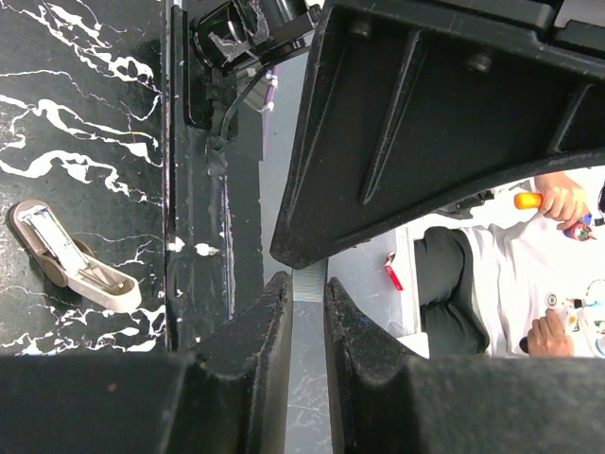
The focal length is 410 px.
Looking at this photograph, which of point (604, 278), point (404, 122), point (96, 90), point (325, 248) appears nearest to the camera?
point (404, 122)

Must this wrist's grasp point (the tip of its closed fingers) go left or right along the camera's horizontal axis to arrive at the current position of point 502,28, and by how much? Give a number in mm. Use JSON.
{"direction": "right", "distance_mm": 41}

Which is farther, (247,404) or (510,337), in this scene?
(510,337)

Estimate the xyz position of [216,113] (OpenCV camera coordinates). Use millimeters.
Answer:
(-94, -124, 454)

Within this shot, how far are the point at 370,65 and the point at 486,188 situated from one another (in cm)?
4.4

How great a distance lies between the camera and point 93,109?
1.156 feet

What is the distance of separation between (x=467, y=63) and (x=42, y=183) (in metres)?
0.321

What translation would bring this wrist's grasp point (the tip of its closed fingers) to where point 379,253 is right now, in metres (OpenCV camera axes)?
(0.139, 0.030, 0.588)

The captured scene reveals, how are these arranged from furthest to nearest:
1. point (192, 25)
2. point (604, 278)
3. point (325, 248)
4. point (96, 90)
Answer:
point (604, 278) > point (192, 25) > point (96, 90) > point (325, 248)

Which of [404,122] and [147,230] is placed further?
[147,230]

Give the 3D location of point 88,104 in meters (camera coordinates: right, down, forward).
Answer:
(-0.181, -0.104, 0.350)

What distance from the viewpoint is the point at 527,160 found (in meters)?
0.098

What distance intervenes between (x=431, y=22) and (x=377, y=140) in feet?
0.107

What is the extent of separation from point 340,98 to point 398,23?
26 millimetres

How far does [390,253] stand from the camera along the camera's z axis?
768 mm

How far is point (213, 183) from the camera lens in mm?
449

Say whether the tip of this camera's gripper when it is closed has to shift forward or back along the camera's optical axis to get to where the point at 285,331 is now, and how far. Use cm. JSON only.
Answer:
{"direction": "back", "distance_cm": 4.7}

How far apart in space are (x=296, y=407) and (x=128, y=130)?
1.209 ft

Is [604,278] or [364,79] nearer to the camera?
[364,79]

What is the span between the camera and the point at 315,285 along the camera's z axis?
146 millimetres

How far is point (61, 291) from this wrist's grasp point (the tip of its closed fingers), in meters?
0.250

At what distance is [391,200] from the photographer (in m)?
0.117

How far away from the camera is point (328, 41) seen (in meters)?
0.101

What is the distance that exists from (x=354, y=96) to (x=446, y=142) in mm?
28

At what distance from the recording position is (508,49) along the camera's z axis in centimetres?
8.5

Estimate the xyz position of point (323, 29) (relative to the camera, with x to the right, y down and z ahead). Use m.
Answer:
(0.005, -0.047, 0.098)

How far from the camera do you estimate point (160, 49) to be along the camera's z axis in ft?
1.363
